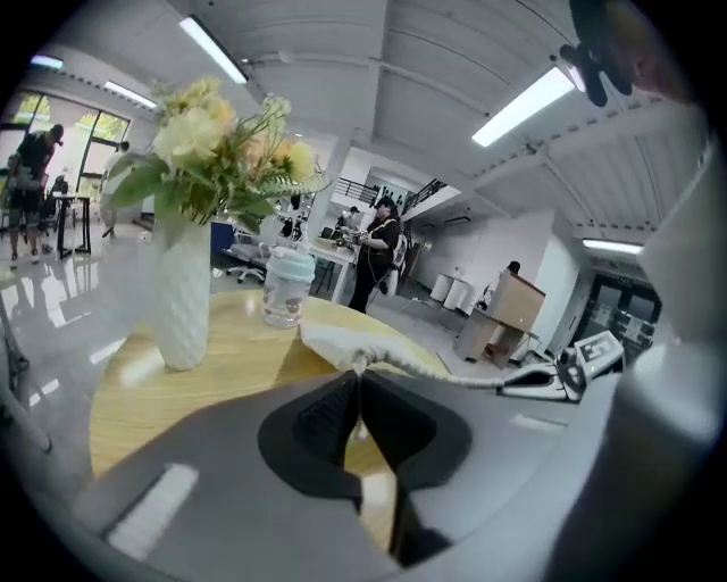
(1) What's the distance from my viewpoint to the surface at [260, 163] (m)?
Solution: ~0.12 metres.
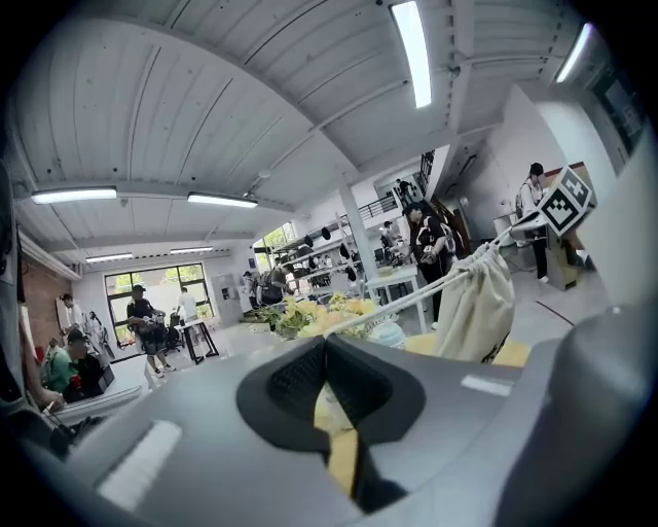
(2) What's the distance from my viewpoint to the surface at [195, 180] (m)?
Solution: ~1.86 metres.
